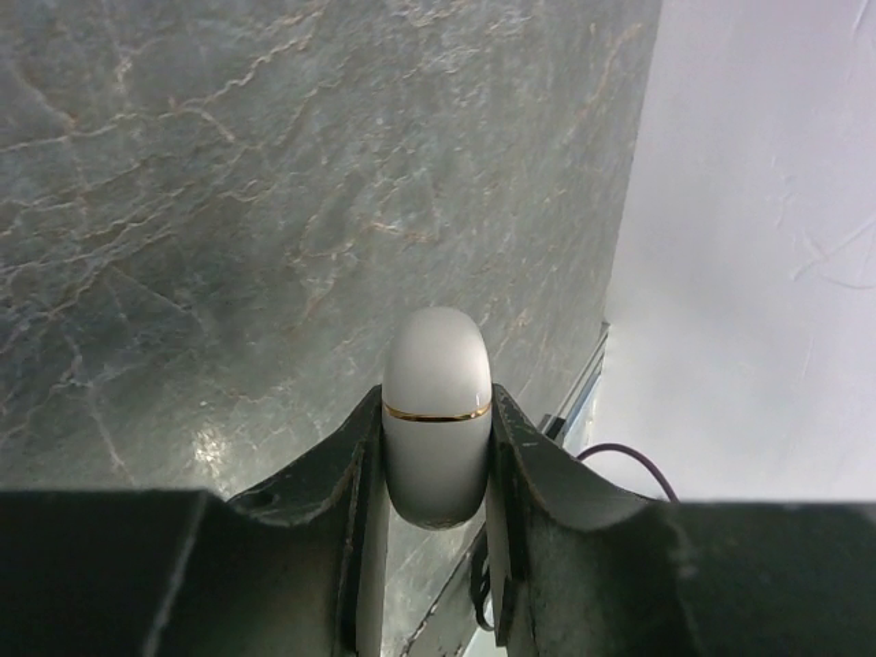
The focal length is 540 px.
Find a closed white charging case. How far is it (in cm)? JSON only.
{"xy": [435, 370], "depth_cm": 10.6}
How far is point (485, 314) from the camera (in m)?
0.285
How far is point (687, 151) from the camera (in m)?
0.563
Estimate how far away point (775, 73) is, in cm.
50.5
